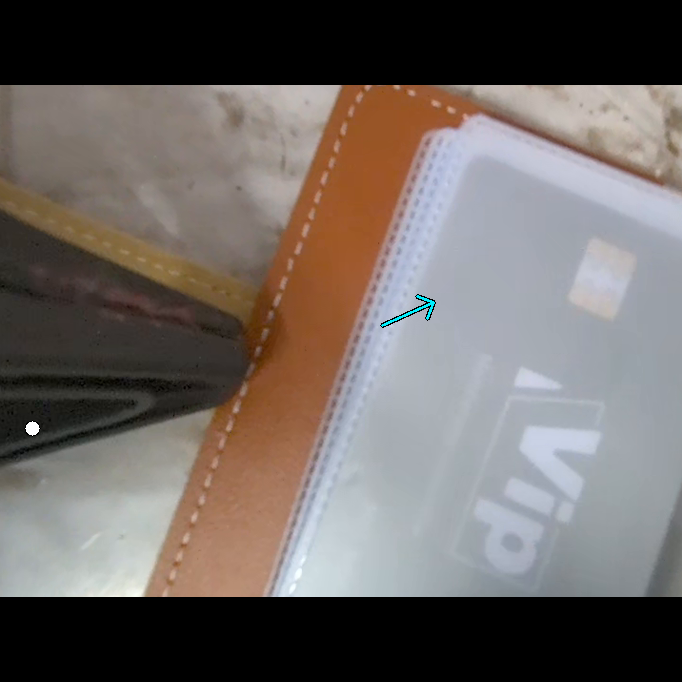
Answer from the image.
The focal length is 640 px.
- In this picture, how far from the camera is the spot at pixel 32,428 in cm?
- 10.1 centimeters
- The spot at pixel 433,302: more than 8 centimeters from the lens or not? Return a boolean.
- true
